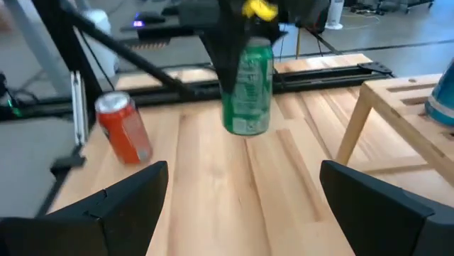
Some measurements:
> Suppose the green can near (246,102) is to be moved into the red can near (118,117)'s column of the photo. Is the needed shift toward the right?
no
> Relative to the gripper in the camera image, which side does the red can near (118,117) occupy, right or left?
left
